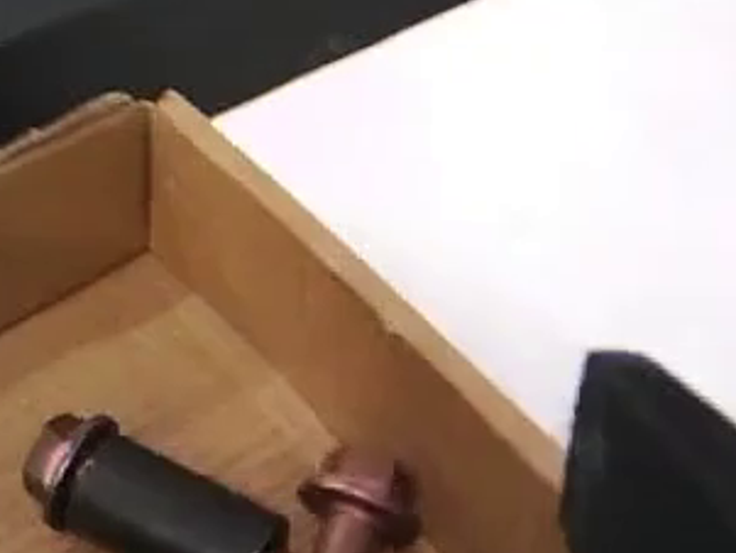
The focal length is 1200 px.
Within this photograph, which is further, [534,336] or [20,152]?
[534,336]

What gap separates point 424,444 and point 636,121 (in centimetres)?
12.5

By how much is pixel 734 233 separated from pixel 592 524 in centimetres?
17.3

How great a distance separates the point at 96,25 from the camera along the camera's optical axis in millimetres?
328

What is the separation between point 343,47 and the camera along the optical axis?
1.059 feet

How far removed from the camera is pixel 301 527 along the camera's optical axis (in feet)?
0.739

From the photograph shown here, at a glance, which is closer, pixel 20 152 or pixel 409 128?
pixel 20 152

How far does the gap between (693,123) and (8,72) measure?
0.176m

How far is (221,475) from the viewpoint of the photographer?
231 millimetres

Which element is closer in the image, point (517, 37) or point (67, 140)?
point (67, 140)

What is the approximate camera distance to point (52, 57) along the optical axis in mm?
318

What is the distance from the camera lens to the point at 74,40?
323 mm

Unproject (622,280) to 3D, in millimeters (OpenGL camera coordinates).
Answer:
(54, 0, -268)

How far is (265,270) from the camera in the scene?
0.231 meters

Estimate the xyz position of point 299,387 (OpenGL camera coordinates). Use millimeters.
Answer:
(-14, -22, -241)

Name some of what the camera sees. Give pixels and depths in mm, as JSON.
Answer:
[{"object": "cardboard box", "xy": [262, 272], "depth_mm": 232}]

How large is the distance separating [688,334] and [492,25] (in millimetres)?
108

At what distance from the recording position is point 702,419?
10.7 cm
